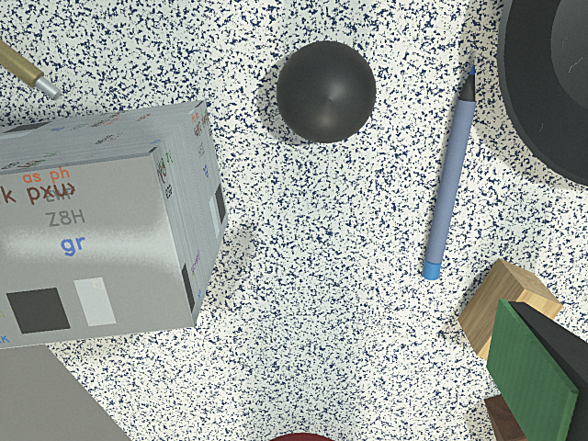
In this photo, does the box at x=107, y=223 lie less than 0.07 m from the point the shot was taken from?
[a] No
[b] Yes
[a]
In this photo, does the plug at x=26, y=71 lie less than 0.49 m from the point the shot was taken from?
[a] No
[b] Yes
[b]
In this photo, does the pen at x=450, y=178 lie less than 0.4 m from the point the shot was taken from?
[a] No
[b] Yes
[b]
